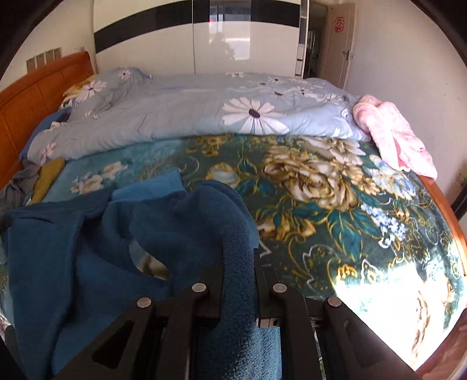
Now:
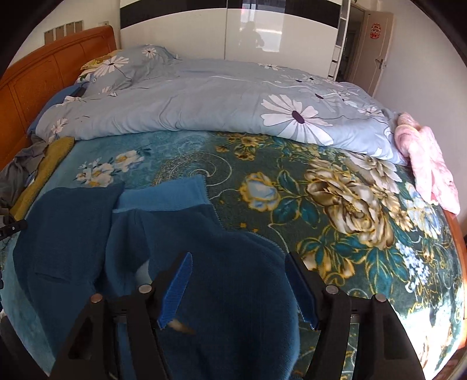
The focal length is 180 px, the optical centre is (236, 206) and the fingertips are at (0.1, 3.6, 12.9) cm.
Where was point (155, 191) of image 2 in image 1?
[140, 186]
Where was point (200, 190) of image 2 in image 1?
[176, 181]
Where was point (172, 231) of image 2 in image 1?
[153, 212]
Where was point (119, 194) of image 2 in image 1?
[111, 193]
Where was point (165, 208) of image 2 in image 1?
[148, 197]
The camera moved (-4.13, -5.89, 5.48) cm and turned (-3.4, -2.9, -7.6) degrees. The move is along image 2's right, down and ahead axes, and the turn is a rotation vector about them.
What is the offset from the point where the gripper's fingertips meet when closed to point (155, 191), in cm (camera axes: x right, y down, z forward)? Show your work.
Same point in image 1: (140, 186)
Lens distortion: too large to triangulate
Depth ≈ 27.8 cm
Right of the camera ≈ -13.6 cm
Down from the camera ≈ -2.4 cm
From the fingertips = (right, down, depth) - fingertips = (-13.6, -2.4, 27.8) - (0.1, 3.6, 12.9) = (-13.7, -6.0, 14.9) cm
Between the fingers? no
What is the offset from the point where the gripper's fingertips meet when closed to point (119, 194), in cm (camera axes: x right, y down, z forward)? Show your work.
Same point in image 1: (111, 193)
Lens distortion: too large to triangulate
Depth ≈ 27.6 cm
Right of the camera ≈ -21.2 cm
Down from the camera ≈ -2.2 cm
From the fingertips = (right, down, depth) - fingertips = (-21.2, -2.2, 27.6) - (0.1, 3.6, 12.9) = (-21.3, -5.8, 14.7) cm
Between the fingers? no
